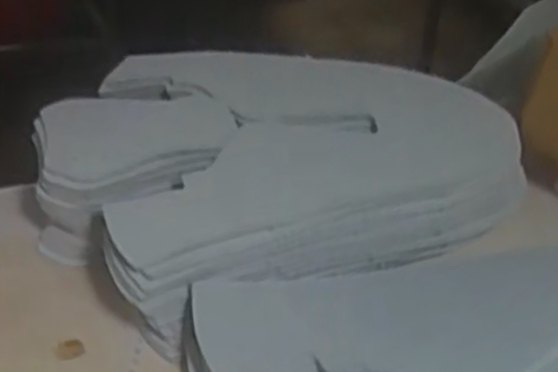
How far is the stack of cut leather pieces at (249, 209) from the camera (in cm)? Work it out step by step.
Edge pixels: (53, 258), (469, 88)
Real span ~ 27.4 cm
Span in pixels = sqrt((469 - 53)**2 + (258 - 88)**2) = 449 px
Focal length ~ 820 px
Distance from the camera = focal length * real span / span in pixels = 820 * 27.4 / 449 = 50.0 cm
